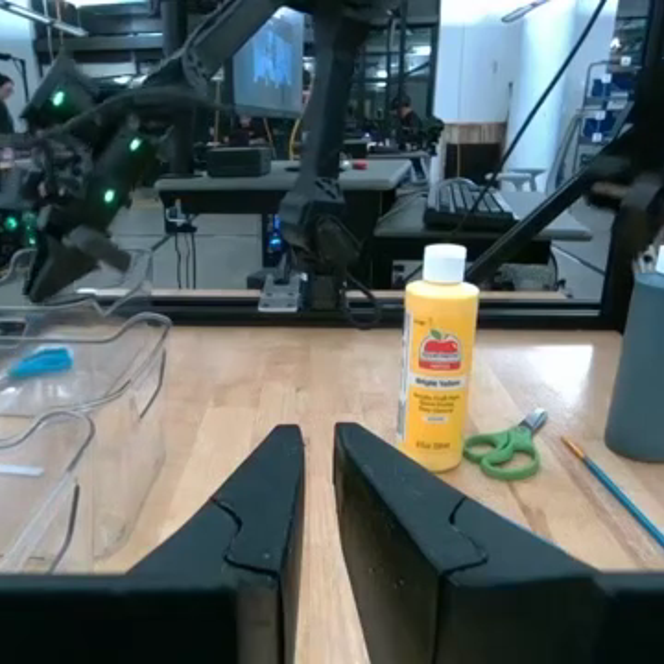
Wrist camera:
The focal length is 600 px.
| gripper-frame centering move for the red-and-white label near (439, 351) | 4 inches right, 4 inches down. |
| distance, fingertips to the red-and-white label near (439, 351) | 13 inches. |
